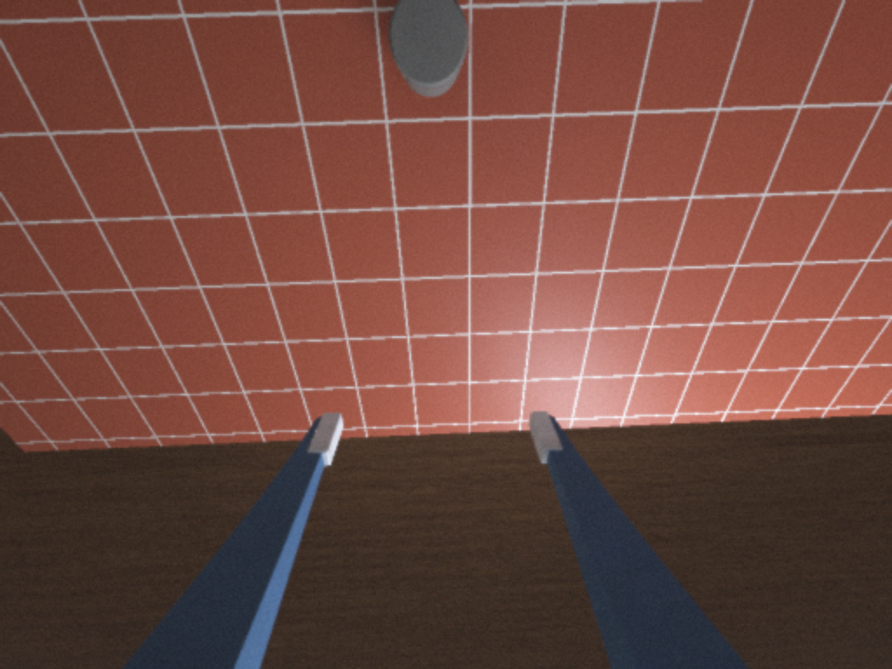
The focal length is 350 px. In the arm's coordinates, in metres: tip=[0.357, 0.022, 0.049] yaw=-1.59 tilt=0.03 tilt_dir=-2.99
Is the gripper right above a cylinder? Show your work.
Cylinder: at (429, 44)
Going straight down, the gripper lands at: (435, 290)
Gap right in the picture: about -0.003 m
Gap up in the picture: about 0.120 m
Picture right, in the arm's axes = (cos(yaw), sin(yaw)) = (cos(-1.59), sin(-1.59)) = (-0.019, -1.000)
Picture up, in the arm's axes = (-sin(yaw), cos(yaw)) = (1.000, -0.019)
Move = gap right * picture right + gap up * picture up = -0.003 * (-0.019, -1.000) + 0.120 * (1.000, -0.019) = (0.120, 0.001) m
New position = tip + move = (0.357, 0.022) + (0.120, 0.001) = (0.477, 0.023) m
Length of the move = sqrt(0.120^2 + 0.001^2) = 0.120 m
Lined up (within 0.02 m)? 0.120 >= 0.02, so no
